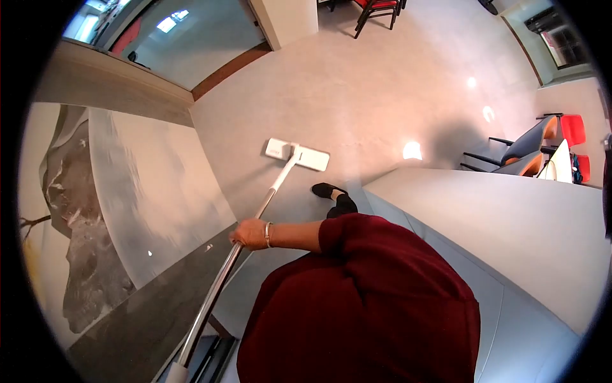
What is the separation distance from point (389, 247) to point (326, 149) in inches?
41.95

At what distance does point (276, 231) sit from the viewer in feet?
1.385

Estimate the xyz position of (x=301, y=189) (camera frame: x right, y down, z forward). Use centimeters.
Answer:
(-10.8, -2.5, 130.3)

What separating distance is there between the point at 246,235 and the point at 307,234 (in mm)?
142

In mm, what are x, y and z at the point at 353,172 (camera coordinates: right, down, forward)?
(233, -139, 1267)

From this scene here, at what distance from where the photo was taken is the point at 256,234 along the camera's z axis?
1.375 ft

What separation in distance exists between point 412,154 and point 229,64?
1.573 meters

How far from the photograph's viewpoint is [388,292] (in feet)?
0.538

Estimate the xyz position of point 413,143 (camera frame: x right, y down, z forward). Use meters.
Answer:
(0.671, -0.349, 1.234)

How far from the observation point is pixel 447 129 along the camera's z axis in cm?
121.4

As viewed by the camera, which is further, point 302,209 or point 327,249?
point 302,209

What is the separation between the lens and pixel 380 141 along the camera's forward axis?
4.121ft

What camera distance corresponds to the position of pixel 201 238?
86.7cm

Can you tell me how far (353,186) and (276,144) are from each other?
57.7 cm

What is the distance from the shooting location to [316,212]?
53.63 inches

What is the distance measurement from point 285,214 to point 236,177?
439mm

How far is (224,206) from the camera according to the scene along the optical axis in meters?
1.238

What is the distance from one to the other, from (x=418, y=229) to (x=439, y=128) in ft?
3.713

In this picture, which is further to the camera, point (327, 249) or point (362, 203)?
point (362, 203)

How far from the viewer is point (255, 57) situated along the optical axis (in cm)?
118.7
